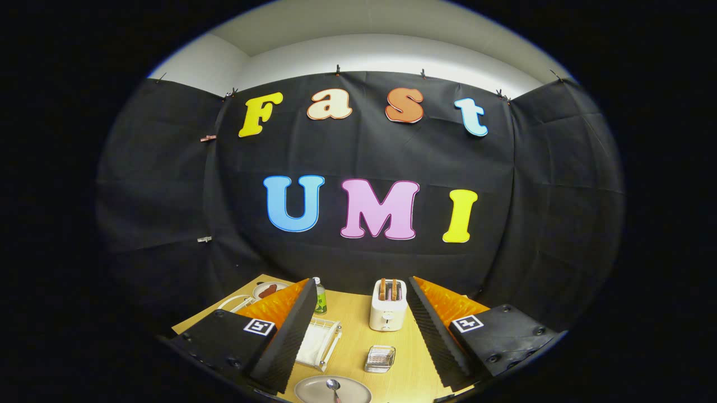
Q1. Tell me the distance from the viewpoint to the wooden table located at <349, 324>.
A1. 56 centimetres

Q2. Guess how far the white toaster located at <388, 306> is from the lens.
A2. 51 centimetres

Q3. Going by depth from the camera, is the spot at <434, 109> the nearer one relative to the spot at <362, 321>?
A3. no

Q4. The spot at <431, 124> is how far from the camera?
A4. 81 centimetres

Q5. i need the depth for the spot at <365, 281>
A5. 87 centimetres

